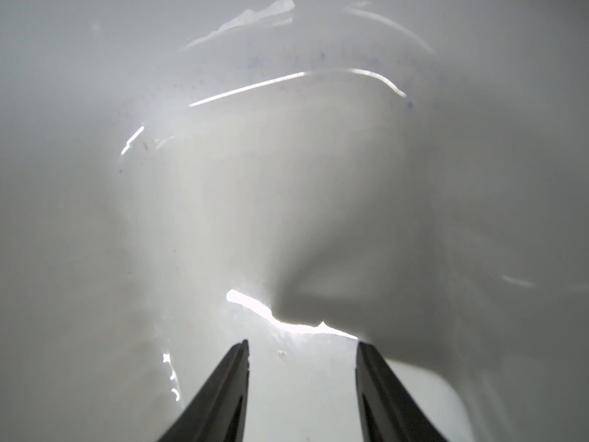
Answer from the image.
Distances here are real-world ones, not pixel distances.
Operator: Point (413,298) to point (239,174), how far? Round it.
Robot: 3 in
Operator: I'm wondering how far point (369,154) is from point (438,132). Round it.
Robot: 1 in
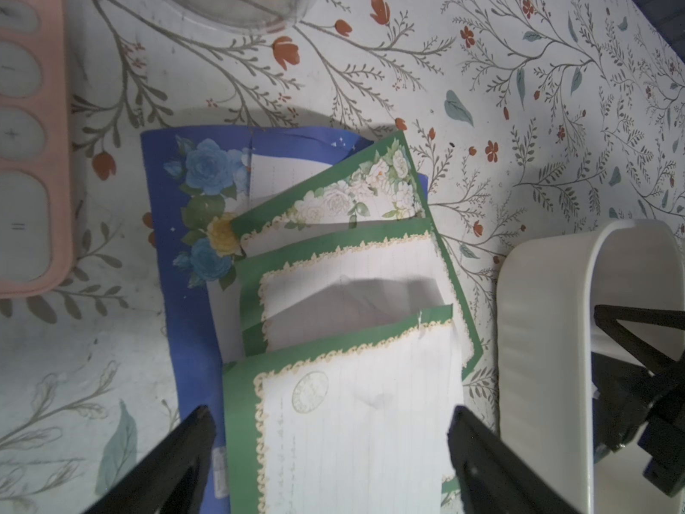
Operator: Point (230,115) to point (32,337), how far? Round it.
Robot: 5 in
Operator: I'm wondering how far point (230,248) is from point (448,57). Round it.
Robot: 8 in
